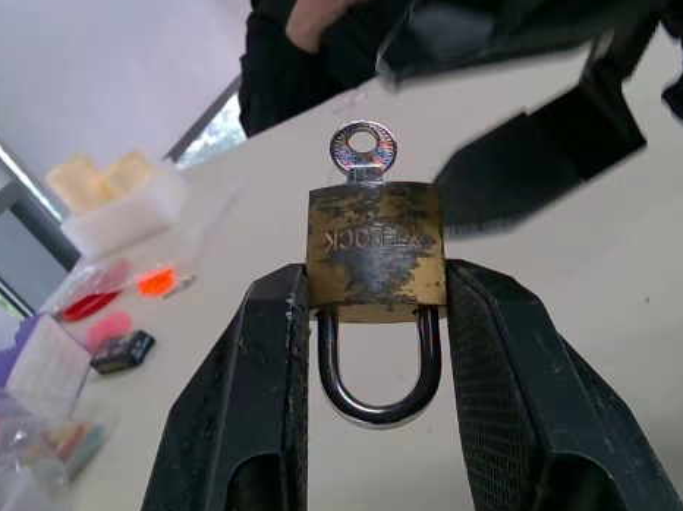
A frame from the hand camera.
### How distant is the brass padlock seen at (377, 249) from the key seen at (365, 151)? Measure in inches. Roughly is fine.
1

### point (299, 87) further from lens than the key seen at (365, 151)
Yes.

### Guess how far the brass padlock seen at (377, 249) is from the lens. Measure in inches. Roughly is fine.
4

